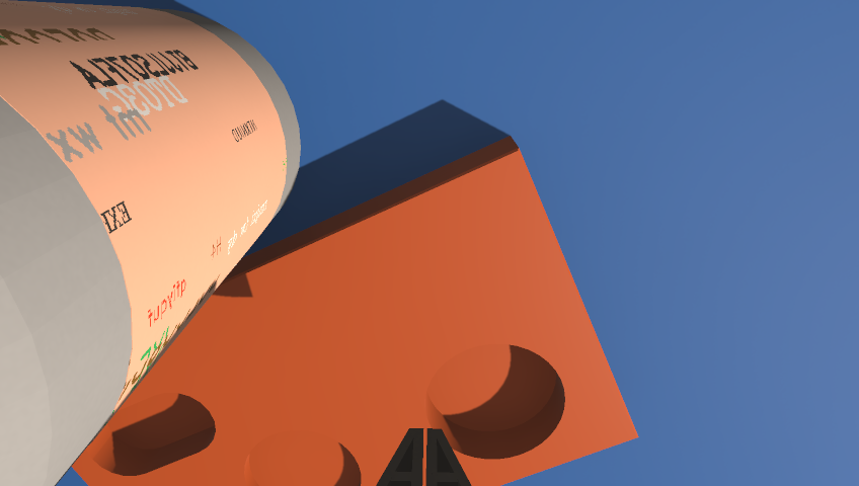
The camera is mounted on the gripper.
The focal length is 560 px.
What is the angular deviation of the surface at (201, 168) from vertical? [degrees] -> 0
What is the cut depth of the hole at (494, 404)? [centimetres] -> 1.2
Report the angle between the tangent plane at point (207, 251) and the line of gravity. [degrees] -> 0
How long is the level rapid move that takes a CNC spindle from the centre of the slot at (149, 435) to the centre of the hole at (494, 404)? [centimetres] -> 9.7
